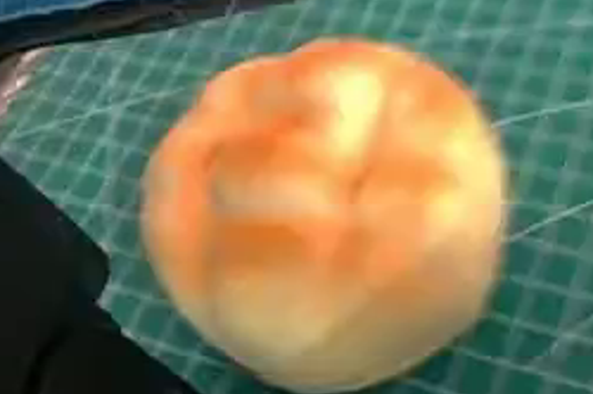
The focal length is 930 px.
camera-to-round bread roll at (x=326, y=198) distance (millimetres): 180
object width the round bread roll at (x=326, y=198) (millimetres): 76
